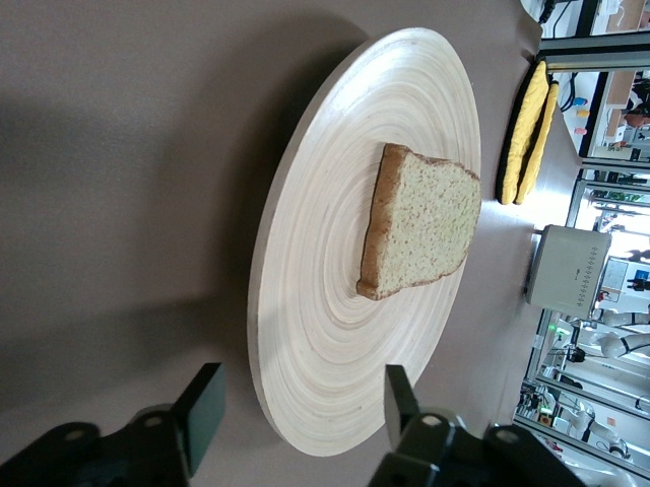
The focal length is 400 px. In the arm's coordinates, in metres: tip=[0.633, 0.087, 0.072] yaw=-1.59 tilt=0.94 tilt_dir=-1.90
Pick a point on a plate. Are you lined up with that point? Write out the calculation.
Plate: at (323, 340)
Spot straight below the gripper: (197, 340)
Offset right in the picture ≈ 0.088 m
Offset up in the picture ≈ -0.039 m
Picture right, in the arm's axes = (cos(yaw), sin(yaw)) = (cos(-1.59), sin(-1.59)) = (-0.019, -1.000)
Picture up, in the arm's axes = (-sin(yaw), cos(yaw)) = (1.000, -0.019)
Move = offset right * picture right + offset up * picture up = 0.088 * (-0.019, -1.000) + (-0.039) * (1.000, -0.019) = (-0.041, -0.087) m
Goal = tip + move = (0.633, 0.087) + (-0.041, -0.087) = (0.592, 0.000) m
Length of the move = sqrt((-0.041)^2 + (-0.087)^2) = 0.096 m
Lined up (within 0.02 m)? 0.096 >= 0.02, so no
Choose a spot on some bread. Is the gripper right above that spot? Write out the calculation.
Bread: at (425, 210)
Spot straight below the gripper: (197, 340)
Offset right in the picture ≈ 0.195 m
Offset up in the picture ≈ 0.035 m
Picture right, in the arm's axes = (cos(yaw), sin(yaw)) = (cos(-1.59), sin(-1.59)) = (-0.019, -1.000)
Picture up, in the arm's axes = (-sin(yaw), cos(yaw)) = (1.000, -0.019)
Move = offset right * picture right + offset up * picture up = 0.195 * (-0.019, -1.000) + 0.035 * (1.000, -0.019) = (0.031, -0.196) m
Goal = tip + move = (0.633, 0.087) + (0.031, -0.196) = (0.664, -0.109) m
Length of the move = sqrt(0.031^2 + (-0.196)^2) = 0.198 m
Lined up (within 0.02 m)? 0.198 >= 0.02, so no
